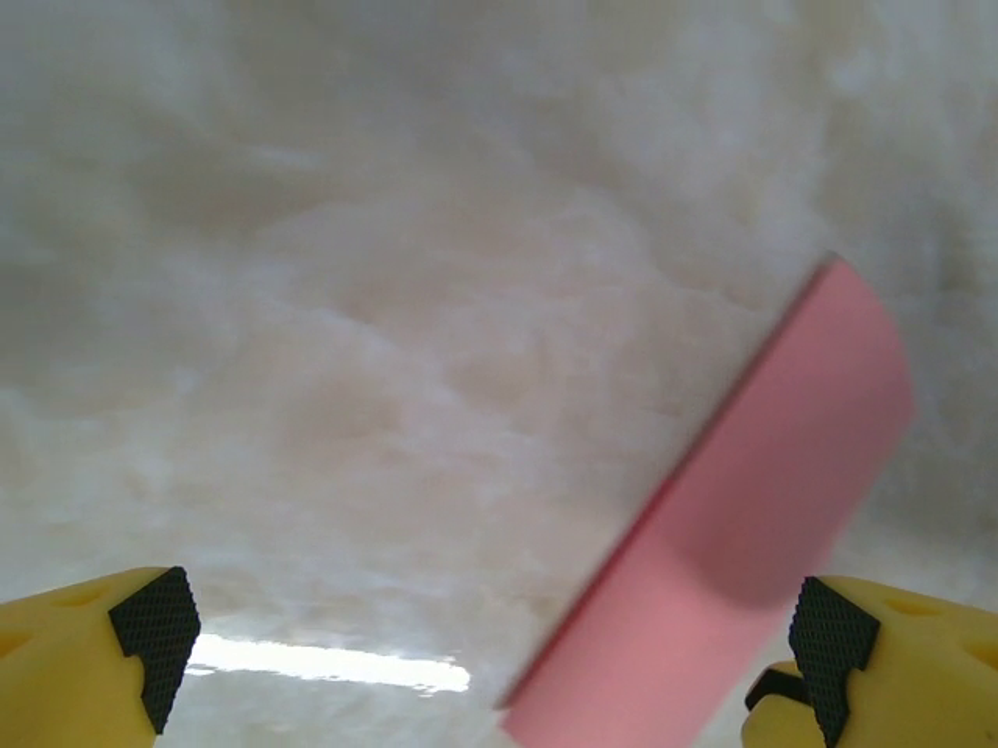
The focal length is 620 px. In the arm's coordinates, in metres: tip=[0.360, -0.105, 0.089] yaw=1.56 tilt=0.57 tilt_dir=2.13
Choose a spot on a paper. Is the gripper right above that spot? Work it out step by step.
Paper: pixel (749, 530)
Spot straight below the gripper: (356, 468)
Gap right in the picture: about 0.147 m
Gap up in the picture: about -0.044 m
Picture right, in the arm's axes = (cos(yaw), sin(yaw)) = (cos(1.56), sin(1.56)) = (0.011, 1.000)
Picture up, in the arm's axes = (-sin(yaw), cos(yaw)) = (-1.000, 0.011)
Move = gap right * picture right + gap up * picture up = 0.147 * (0.011, 1.000) + (-0.044) * (-1.000, 0.011) = (0.046, 0.147) m
Goal = tip + move = (0.360, -0.105) + (0.046, 0.147) = (0.406, 0.042) m
Distance to move = sqrt(0.046^2 + 0.147^2) = 0.154 m
Lined up (within 0.02 m)? 0.154 >= 0.02, so no
